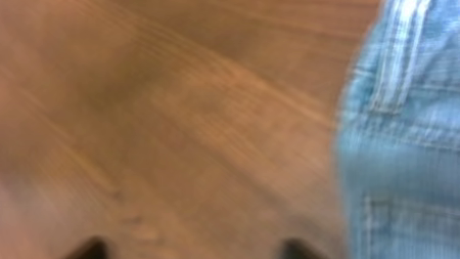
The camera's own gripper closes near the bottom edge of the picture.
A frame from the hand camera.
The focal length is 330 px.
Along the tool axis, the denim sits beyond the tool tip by 4 inches.
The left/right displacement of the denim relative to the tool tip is 6 inches to the right.
